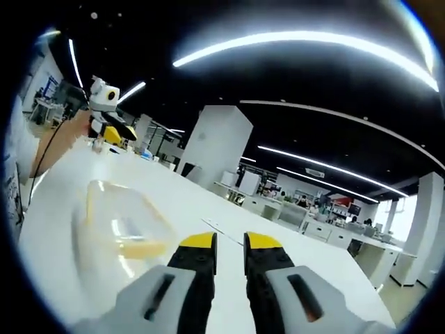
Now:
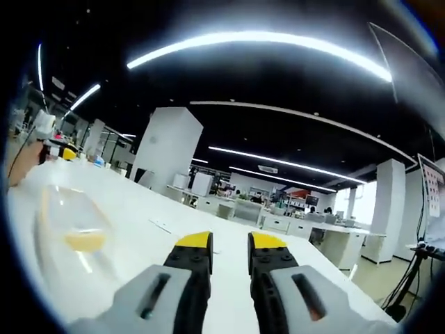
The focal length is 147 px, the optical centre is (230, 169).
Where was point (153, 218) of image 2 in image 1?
[205, 217]
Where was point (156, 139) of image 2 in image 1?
[205, 136]
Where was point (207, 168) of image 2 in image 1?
[255, 167]
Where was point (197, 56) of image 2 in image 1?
[244, 55]
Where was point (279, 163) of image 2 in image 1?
[326, 167]
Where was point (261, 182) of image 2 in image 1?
[306, 185]
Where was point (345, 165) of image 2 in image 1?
[389, 174]
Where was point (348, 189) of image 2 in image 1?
[390, 201]
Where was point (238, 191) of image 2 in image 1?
[283, 193]
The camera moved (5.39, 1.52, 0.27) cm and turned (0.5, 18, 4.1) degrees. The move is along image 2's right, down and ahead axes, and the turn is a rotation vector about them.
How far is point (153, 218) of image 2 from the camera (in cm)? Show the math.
In image 1: (205, 217)
Lens distortion: too large to triangulate
Depth by eye ≈ 50.8 cm
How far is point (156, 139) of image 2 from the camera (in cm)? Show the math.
In image 1: (205, 136)
Lens distortion: too large to triangulate
Depth by eye ≈ 303.4 cm
